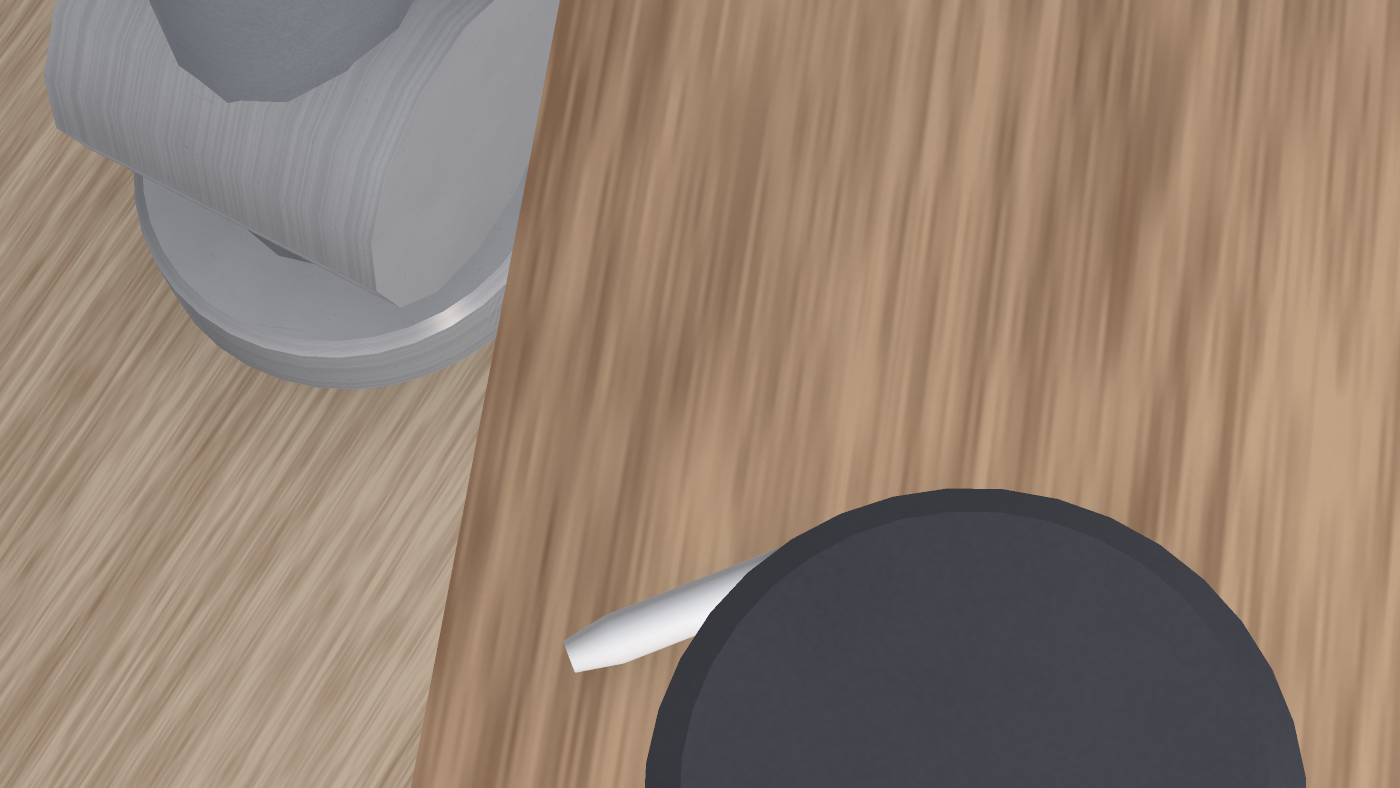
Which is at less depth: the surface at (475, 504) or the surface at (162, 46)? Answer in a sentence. The surface at (475, 504) is closer to the camera.
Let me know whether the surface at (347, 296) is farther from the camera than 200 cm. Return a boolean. False
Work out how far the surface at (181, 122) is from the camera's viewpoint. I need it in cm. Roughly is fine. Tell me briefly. About 87 cm from the camera.
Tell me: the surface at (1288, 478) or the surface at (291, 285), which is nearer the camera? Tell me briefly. The surface at (1288, 478).
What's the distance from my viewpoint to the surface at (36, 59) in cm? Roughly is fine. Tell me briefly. 103 cm.
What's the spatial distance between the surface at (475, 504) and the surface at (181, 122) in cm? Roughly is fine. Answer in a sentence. The distance is about 46 cm.
